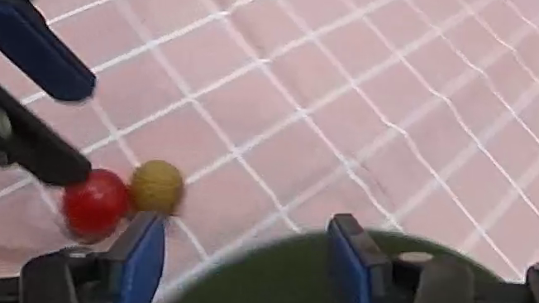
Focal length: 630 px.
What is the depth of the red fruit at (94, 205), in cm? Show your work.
True span ~ 3.1 cm
Edge pixels: (67, 224), (125, 184)
Span in the image = sqrt((125 - 67)**2 + (224 - 184)**2) = 70 px
Distance = focal length * true span / span in the image = 630 * 3.1 / 70 = 27.9 cm
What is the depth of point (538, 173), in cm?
36.6
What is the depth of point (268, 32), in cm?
36.8
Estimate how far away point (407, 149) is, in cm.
34.7
